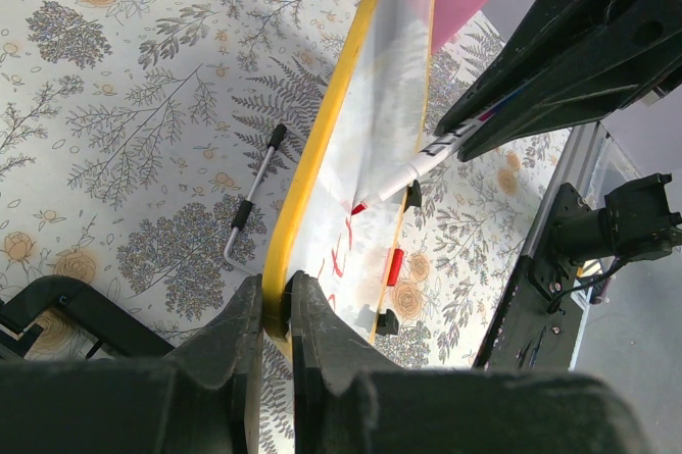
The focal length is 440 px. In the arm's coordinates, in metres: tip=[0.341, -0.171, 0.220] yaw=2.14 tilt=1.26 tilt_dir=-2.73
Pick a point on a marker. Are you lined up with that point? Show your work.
Marker: at (447, 143)
Spot straight below the gripper: (158, 342)
Gap right in the image ≈ 0.079 m
Gap up in the image ≈ 0.074 m
Image right, in the arm's axes = (cos(yaw), sin(yaw)) = (cos(2.14), sin(2.14)) = (-0.539, 0.842)
Image up, in the arm's axes = (-sin(yaw), cos(yaw)) = (-0.842, -0.539)
Move = gap right × image right + gap up × image up = 0.079 × (-0.539, 0.842) + 0.074 × (-0.842, -0.539) = (-0.105, 0.027) m
New position = tip + move = (0.341, -0.171) + (-0.105, 0.027) = (0.236, -0.144) m
Length of the move = √((-0.105)² + 0.027²) = 0.108 m
Lined up (within 0.02 m)? 0.108 ≥ 0.02, so no
